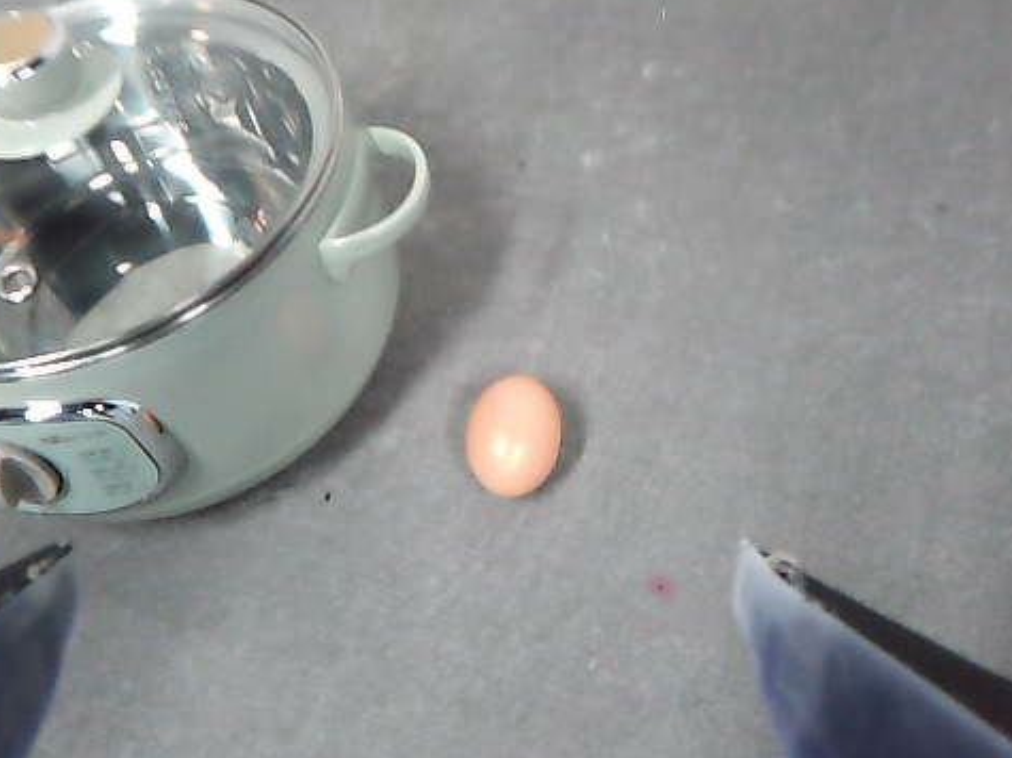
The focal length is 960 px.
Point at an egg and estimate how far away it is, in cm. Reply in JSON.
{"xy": [514, 433], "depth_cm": 42.0}
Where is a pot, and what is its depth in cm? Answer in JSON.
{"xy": [135, 367], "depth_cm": 36.0}
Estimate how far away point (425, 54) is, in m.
0.63
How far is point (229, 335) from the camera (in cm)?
37.2
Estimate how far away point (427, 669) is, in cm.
40.3
